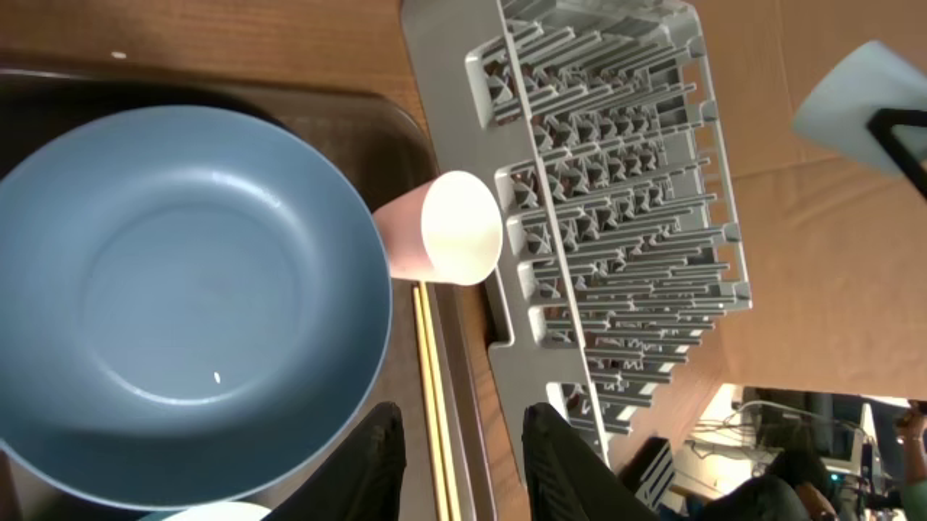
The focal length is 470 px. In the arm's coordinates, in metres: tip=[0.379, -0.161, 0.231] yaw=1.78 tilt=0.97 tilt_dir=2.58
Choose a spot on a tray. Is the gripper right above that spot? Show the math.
Tray: at (55, 94)
Going straight down, the gripper lands at: (162, 370)
Offset right in the picture ≈ -0.062 m
Offset up in the picture ≈ 0.140 m
Picture right, in the arm's axes = (cos(yaw), sin(yaw)) = (cos(1.78), sin(1.78)) = (-0.208, 0.978)
Picture up, in the arm's axes = (-sin(yaw), cos(yaw)) = (-0.978, -0.208)
Move = offset right · picture right + offset up · picture up = -0.062 · (-0.208, 0.978) + 0.140 · (-0.978, -0.208) = (-0.124, -0.090) m
New position = tip + move = (0.379, -0.161) + (-0.124, -0.090) = (0.255, -0.251) m
Distance to move = √((-0.124)² + (-0.090)²) = 0.153 m
Lined up (within 0.02 m)? 0.153 ≥ 0.02, so no
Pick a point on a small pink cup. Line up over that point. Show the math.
Small pink cup: at (439, 225)
Going straight down, the gripper lands at: (162, 370)
Offset right in the picture ≈ 0.137 m
Offset up in the picture ≈ 0.097 m
Picture right, in the arm's axes = (cos(yaw), sin(yaw)) = (cos(1.78), sin(1.78)) = (-0.208, 0.978)
Picture up, in the arm's axes = (-sin(yaw), cos(yaw)) = (-0.978, -0.208)
Move = offset right · picture right + offset up · picture up = 0.137 · (-0.208, 0.978) + 0.097 · (-0.978, -0.208) = (-0.123, 0.114) m
New position = tip + move = (0.379, -0.161) + (-0.123, 0.114) = (0.256, -0.047) m
Distance to move = √((-0.123)² + 0.114²) = 0.168 m
Lined up to begin with (within 0.02 m)? 0.168 ≥ 0.02, so no
